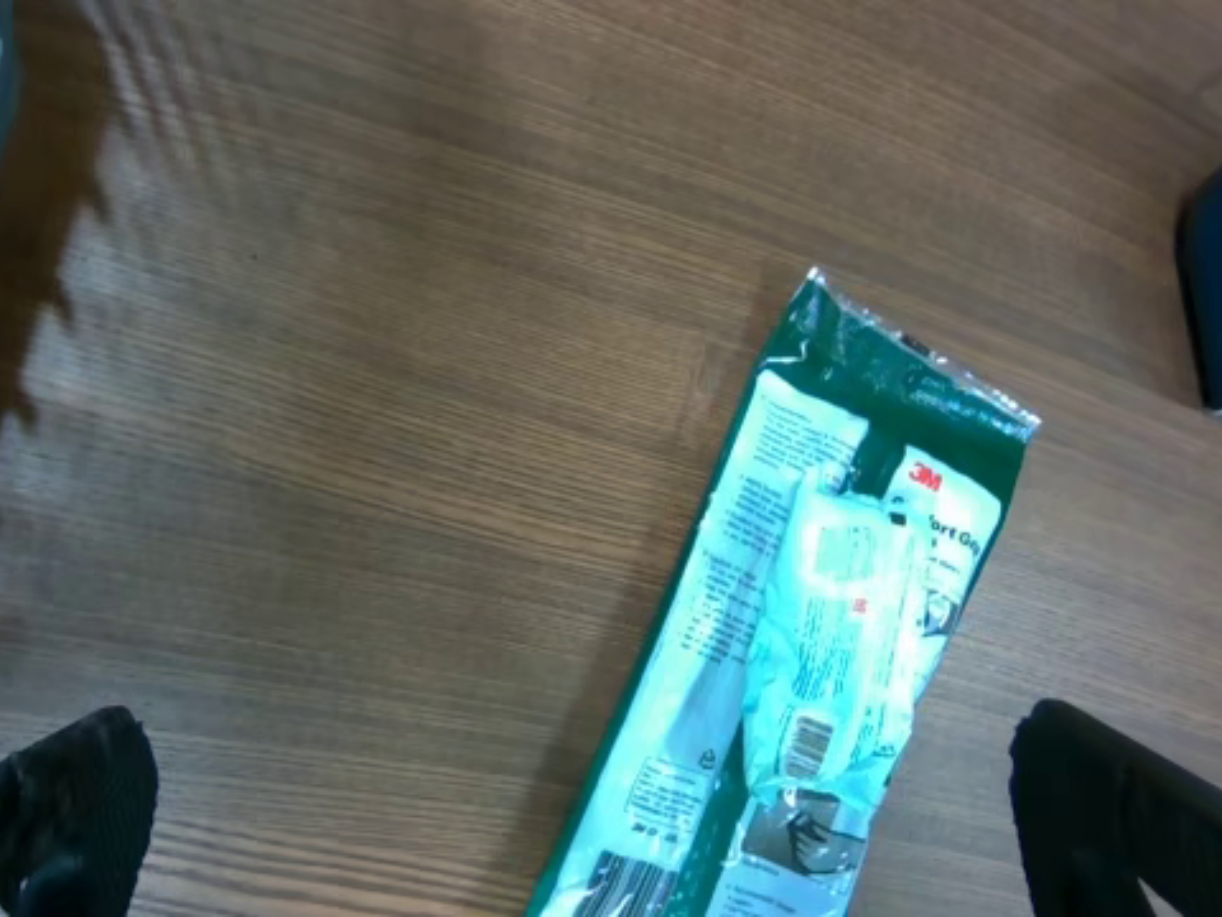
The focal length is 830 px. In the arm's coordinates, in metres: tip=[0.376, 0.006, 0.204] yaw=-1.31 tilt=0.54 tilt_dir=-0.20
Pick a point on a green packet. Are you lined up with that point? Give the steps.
Green packet: at (818, 635)
Where the gripper would land: (429, 562)
Offset right in the picture ≈ 0.137 m
Offset up in the picture ≈ -0.024 m
Picture right, in the arm's axes = (cos(yaw), sin(yaw)) = (cos(-1.31), sin(-1.31)) = (0.258, -0.966)
Picture up, in the arm's axes = (-sin(yaw), cos(yaw)) = (0.966, 0.258)
Move = offset right * picture right + offset up * picture up = 0.137 * (0.258, -0.966) + (-0.024) * (0.966, 0.258) = (0.012, -0.139) m
Goal = tip + move = (0.376, 0.006) + (0.012, -0.139) = (0.388, -0.133) m
Distance to move = sqrt(0.012^2 + (-0.139)^2) = 0.140 m
Lined up (within 0.02 m)? 0.140 >= 0.02, so no
